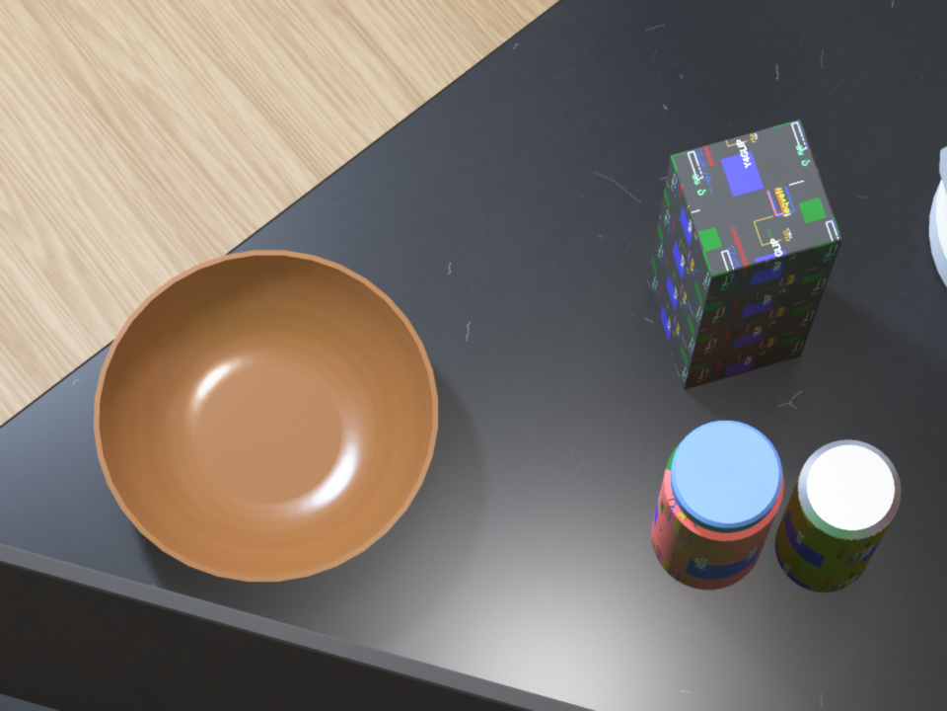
From the lens, the bowl located at (265,416) is about 5.7 ft away.
As the crow flies, the can located at (837,515) to the jar located at (716,505) is 0.2 ft.
The box located at (742,253) has a depth from the camera of 5.1 ft.
Seen from the camera, the can located at (837,515) lies at a depth of 5.3 ft.
As the crow flies, the point at (844,544) to the point at (265,417) is 1.1 ft.
The vector from the box located at (742,253) to the bowl located at (265,416) has a length of 1.1 ft.
